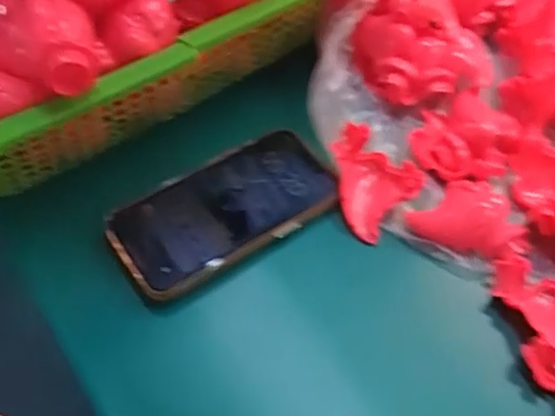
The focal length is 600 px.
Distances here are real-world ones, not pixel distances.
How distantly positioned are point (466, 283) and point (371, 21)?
201mm

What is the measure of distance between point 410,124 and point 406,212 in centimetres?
7.7

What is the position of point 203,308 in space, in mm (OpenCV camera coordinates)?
(-48, 65, 390)

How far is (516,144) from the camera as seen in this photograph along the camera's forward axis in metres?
0.411

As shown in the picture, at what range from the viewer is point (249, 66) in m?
0.452

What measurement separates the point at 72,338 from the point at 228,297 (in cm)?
10.2

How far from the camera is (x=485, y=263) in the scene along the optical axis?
37.7 cm

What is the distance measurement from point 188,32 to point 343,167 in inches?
5.22

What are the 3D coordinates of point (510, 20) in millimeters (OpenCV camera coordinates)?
(187, -151, 478)

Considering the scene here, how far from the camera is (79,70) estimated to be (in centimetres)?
32.5

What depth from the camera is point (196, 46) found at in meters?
0.373

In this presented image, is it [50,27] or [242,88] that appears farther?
[242,88]

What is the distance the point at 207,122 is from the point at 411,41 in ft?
0.539

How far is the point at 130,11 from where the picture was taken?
0.372 metres

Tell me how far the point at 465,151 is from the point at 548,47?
0.343ft

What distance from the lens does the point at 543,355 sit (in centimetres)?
33.3

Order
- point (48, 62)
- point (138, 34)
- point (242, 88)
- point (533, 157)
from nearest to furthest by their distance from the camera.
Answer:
1. point (48, 62)
2. point (138, 34)
3. point (533, 157)
4. point (242, 88)

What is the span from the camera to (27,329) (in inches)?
57.05

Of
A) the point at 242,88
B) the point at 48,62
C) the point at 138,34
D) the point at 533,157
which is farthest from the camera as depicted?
the point at 242,88

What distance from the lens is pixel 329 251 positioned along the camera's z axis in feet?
1.294

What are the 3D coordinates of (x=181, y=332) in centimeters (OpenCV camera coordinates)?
(-6.1, 8.0, 38.9)

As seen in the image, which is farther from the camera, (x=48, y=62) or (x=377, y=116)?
(x=377, y=116)

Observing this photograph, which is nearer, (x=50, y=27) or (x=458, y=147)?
(x=50, y=27)
